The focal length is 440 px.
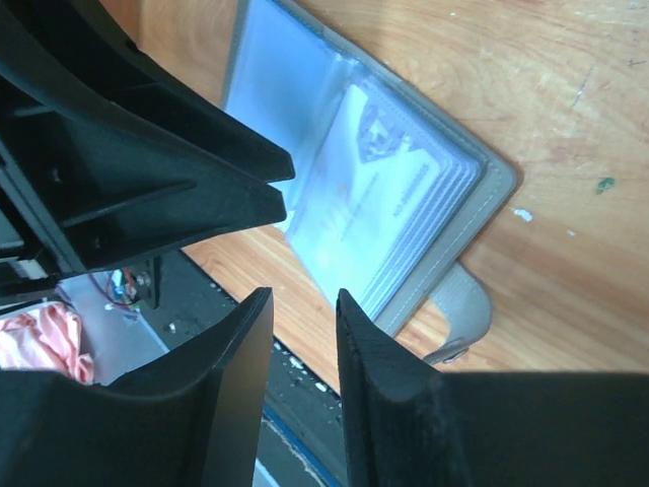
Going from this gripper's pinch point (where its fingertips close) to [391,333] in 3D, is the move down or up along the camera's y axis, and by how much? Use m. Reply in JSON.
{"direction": "down", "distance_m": 0.021}

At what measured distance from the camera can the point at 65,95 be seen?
131 millimetres

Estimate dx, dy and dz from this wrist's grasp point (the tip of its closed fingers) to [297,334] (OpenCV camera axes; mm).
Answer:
(-8, 36, 112)

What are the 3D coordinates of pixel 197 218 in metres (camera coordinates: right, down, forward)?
(-0.049, -0.010, 0.168)

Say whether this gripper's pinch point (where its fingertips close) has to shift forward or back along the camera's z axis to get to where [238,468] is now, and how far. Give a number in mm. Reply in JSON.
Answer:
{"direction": "back", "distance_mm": 61}

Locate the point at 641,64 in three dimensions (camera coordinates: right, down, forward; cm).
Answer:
(8.3, -4.7, 11.4)

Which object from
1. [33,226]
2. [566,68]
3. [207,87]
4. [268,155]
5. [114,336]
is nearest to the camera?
[566,68]

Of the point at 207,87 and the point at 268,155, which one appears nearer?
the point at 268,155

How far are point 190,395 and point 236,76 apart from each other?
0.20 meters

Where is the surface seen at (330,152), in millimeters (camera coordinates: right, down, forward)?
(2, -39, 188)

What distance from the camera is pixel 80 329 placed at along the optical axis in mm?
703

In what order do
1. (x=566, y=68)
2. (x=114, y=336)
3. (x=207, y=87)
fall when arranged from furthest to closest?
(x=114, y=336) → (x=207, y=87) → (x=566, y=68)

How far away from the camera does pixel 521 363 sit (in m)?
0.16

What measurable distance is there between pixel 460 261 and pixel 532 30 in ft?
0.26

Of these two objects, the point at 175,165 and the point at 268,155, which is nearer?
the point at 175,165

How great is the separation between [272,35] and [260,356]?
148 mm

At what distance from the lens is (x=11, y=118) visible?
132 millimetres

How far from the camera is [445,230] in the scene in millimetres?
157

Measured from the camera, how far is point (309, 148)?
0.649 feet

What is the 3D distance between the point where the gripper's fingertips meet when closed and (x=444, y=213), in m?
0.06

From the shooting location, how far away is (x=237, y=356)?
8.7 centimetres

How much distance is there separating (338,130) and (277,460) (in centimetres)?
24.2

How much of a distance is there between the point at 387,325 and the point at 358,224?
0.05 metres

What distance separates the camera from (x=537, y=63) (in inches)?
5.18

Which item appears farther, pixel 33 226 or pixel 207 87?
pixel 207 87

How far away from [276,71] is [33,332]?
2.661ft

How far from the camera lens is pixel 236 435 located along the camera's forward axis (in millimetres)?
86
